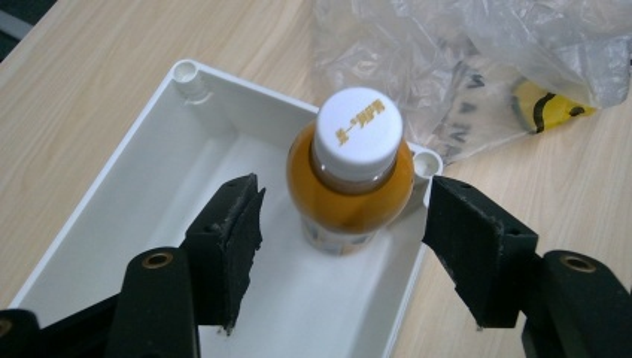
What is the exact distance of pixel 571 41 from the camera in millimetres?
227

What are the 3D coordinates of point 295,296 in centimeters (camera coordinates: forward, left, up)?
(24.8, 1.4, -9.0)

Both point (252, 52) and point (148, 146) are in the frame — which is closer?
point (148, 146)

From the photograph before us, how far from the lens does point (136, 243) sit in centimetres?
24.7

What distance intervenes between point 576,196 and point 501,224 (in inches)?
10.12

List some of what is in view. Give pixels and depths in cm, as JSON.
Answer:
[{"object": "white-capped bottle", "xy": [351, 175], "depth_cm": 11.2}, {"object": "smooth white tray", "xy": [118, 187], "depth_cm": 21.1}]

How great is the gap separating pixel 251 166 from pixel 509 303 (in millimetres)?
234

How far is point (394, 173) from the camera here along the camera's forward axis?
131 millimetres

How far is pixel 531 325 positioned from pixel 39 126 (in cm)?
39.4

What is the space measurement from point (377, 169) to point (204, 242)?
0.064m

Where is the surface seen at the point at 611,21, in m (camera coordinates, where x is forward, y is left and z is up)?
(0.291, -0.269, 0.142)

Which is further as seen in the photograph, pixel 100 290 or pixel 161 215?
pixel 161 215

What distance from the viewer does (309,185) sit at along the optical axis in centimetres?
13.4

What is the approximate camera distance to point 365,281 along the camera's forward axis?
0.816ft

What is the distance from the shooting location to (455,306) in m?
0.239

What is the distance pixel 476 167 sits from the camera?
273 millimetres

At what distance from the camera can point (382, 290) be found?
0.241 m

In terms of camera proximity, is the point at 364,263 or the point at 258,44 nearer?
the point at 364,263
